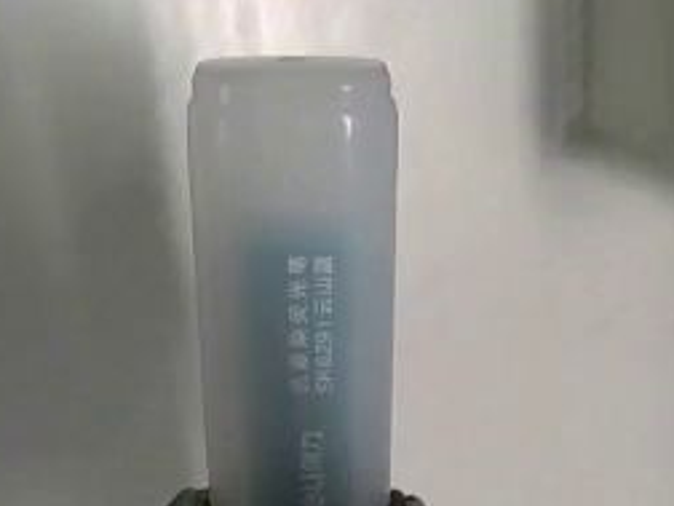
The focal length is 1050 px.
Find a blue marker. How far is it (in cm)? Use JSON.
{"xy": [290, 135], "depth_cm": 11.4}
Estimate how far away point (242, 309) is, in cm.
12.0
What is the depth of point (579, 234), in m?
0.248
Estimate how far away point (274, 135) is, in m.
0.114
